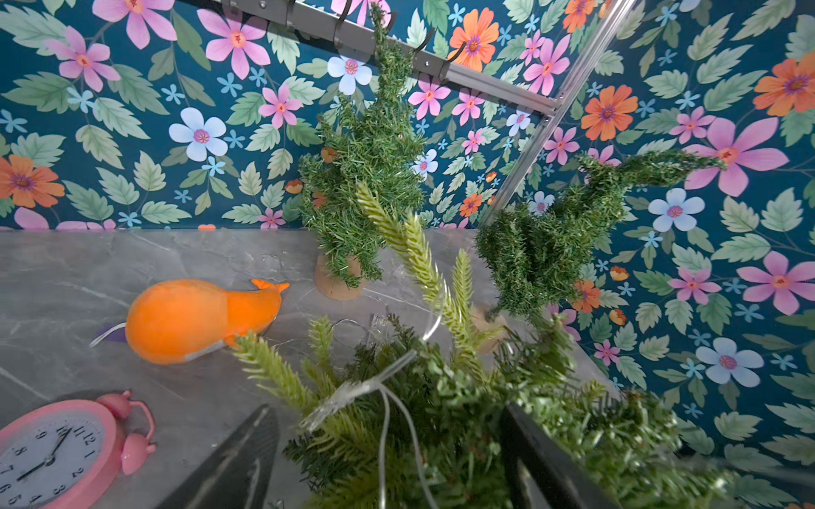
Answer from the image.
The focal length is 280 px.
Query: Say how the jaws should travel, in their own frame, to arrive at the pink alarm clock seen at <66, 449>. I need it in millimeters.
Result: left 334mm / down 208mm / forward 113mm
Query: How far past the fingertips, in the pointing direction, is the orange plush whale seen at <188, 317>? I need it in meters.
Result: 0.234m
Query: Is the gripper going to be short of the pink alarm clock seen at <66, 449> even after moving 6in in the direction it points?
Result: no
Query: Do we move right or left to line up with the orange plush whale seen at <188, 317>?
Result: left
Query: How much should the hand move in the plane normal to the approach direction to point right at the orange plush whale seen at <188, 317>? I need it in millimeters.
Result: left 265mm / down 143mm
